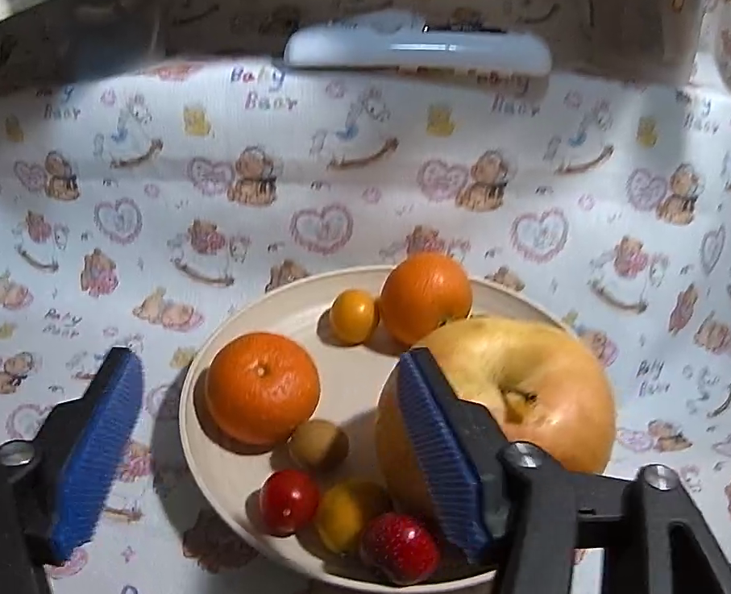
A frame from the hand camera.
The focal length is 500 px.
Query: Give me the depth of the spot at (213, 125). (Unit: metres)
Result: About 0.247 metres.
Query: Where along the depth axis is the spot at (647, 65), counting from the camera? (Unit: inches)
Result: The camera is 9.6 inches from the spot at (647, 65).
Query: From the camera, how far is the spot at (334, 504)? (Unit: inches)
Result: I'd estimate 6.5 inches.
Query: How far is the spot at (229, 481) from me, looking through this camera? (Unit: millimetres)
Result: I'd estimate 189 millimetres.
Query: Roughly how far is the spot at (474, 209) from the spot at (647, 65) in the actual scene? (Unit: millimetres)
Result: ~147 millimetres
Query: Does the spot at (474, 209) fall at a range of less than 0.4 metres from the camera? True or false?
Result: True.
